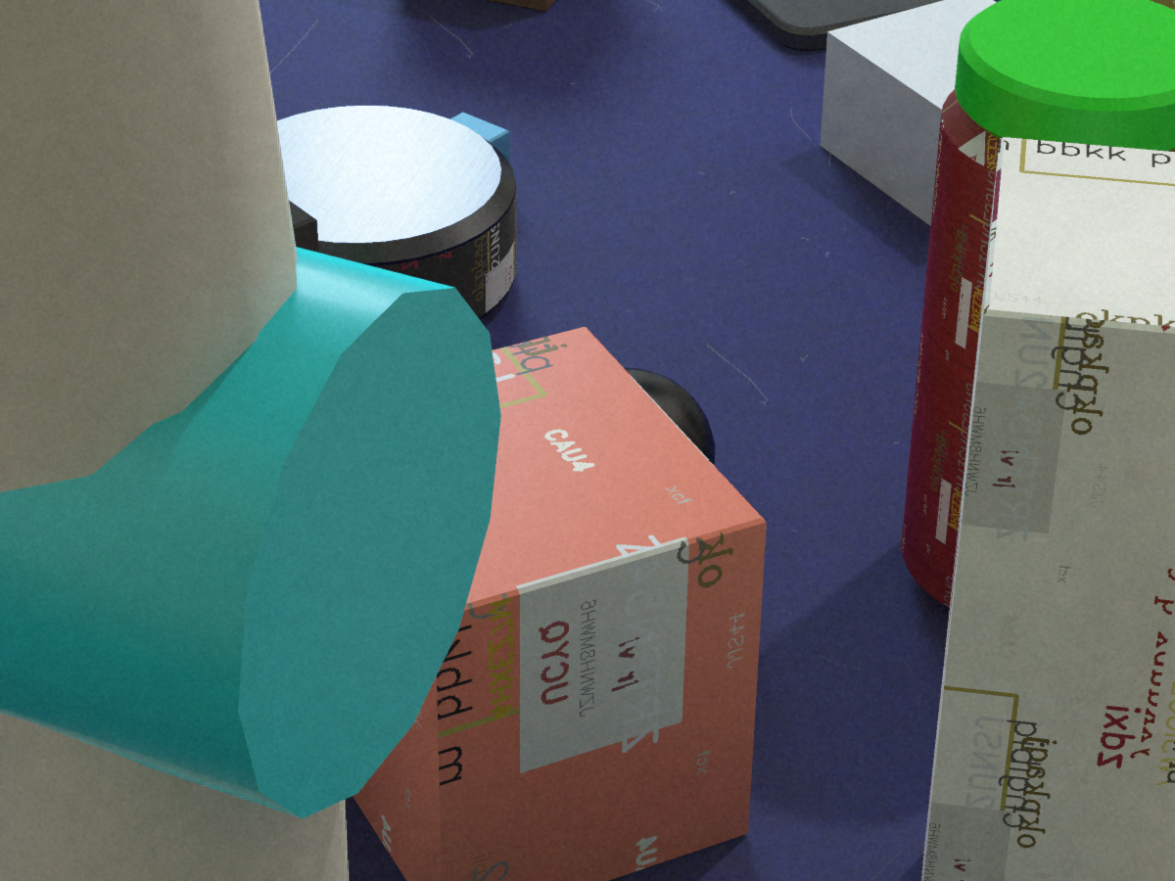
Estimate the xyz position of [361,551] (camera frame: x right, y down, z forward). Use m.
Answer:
(-0.032, 0.016, 0.411)

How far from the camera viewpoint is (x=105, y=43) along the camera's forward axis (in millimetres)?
347

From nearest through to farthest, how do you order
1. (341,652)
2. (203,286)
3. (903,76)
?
(203,286) < (341,652) < (903,76)

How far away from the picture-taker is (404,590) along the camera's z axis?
0.429m

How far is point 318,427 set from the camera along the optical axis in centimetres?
38.7

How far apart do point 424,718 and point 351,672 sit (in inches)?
5.79

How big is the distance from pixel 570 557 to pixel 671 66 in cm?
38.6

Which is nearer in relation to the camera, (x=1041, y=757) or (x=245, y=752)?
(x=245, y=752)

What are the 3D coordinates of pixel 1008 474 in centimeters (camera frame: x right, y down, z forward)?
(7.1, 0.6, 48.1)

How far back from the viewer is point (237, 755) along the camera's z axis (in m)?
0.394

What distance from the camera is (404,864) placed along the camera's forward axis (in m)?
0.601

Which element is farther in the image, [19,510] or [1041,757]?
[1041,757]

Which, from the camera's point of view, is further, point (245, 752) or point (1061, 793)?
point (1061, 793)

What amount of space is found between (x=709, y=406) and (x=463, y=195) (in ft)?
0.294

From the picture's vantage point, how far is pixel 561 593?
0.554m

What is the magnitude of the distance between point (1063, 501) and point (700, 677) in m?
0.122

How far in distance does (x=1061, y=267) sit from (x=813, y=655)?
209 mm

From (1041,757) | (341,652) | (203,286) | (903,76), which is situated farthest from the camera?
(903,76)

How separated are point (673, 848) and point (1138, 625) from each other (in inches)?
5.80

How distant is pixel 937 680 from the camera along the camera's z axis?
661 millimetres

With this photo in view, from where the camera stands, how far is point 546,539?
22.12 inches

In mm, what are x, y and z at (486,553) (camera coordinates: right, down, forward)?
(-20, 22, 558)

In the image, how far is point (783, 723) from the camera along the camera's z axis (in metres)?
0.648
